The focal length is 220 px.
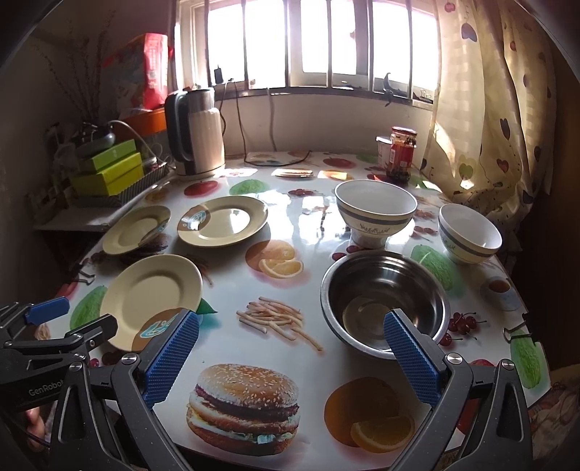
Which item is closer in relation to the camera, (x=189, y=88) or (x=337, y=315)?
(x=337, y=315)

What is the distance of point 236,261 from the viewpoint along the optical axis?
0.28 meters

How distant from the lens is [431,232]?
12.74 inches

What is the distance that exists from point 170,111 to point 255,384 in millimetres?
500

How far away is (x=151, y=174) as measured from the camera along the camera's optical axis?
0.53 meters

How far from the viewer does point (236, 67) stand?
579 mm

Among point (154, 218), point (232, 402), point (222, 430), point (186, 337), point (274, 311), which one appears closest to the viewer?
point (186, 337)

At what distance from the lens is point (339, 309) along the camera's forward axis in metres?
0.21

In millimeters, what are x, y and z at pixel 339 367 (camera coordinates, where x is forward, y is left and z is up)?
(172, -43, -107)

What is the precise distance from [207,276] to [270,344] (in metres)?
0.12

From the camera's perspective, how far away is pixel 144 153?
562mm

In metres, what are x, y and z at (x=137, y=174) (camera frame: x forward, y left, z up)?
(0.513, 0.443, 0.209)

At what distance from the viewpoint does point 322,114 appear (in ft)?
2.09

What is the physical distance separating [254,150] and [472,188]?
732 mm

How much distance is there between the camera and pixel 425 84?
526 mm

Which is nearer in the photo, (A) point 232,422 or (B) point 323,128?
(A) point 232,422

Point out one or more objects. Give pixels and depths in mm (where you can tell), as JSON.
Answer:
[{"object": "curtain", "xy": [489, 109]}, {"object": "big white bowl", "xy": [375, 210]}, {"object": "metal bowl", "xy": [384, 303], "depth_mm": 219}, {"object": "jar", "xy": [401, 154], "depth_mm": 446}, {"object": "small white bowl", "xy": [469, 234], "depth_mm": 264}, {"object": "table", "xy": [312, 362], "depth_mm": 177}]
